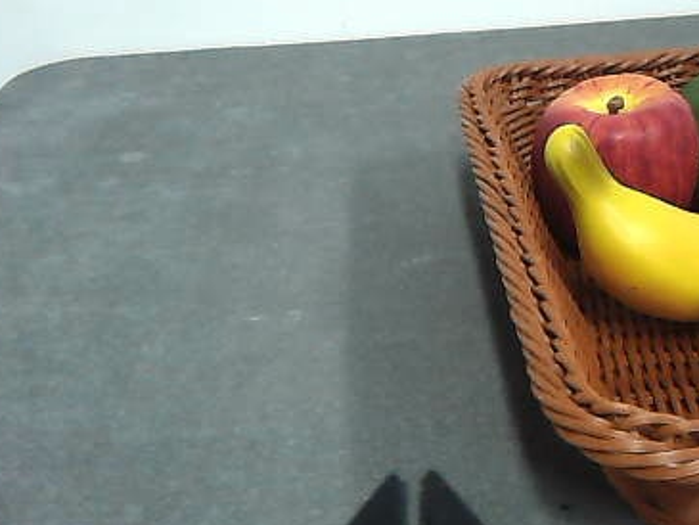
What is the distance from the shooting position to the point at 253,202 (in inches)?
18.55

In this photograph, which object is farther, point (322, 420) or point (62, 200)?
point (62, 200)

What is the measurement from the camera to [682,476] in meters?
0.20

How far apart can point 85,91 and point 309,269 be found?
0.33m

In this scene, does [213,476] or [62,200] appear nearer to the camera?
[213,476]

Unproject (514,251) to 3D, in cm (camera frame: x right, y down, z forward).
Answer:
(5.4, -0.3, 28.2)

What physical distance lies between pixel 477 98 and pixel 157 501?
230 mm

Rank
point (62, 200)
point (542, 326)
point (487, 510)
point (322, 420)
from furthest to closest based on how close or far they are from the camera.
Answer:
point (62, 200), point (322, 420), point (487, 510), point (542, 326)

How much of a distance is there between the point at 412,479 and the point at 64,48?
1.789ft

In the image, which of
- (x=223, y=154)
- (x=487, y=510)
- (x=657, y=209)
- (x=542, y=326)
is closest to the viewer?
(x=542, y=326)

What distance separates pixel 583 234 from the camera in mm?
293

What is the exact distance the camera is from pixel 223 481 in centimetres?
29.4

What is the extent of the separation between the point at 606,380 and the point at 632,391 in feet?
0.03

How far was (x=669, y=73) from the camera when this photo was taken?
1.399 ft

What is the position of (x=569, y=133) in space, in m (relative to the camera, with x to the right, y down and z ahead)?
(0.072, -0.043, 0.283)

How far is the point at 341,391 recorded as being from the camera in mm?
328

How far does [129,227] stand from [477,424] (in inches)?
9.22

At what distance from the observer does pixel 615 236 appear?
0.29m

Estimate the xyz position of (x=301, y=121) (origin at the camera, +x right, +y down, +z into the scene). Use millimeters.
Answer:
(-30, -91, 566)

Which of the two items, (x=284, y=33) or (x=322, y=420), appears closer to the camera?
(x=322, y=420)

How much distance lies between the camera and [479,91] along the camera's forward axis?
414 mm

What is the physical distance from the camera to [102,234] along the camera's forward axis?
1.486 ft

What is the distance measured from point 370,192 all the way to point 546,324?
0.24 meters
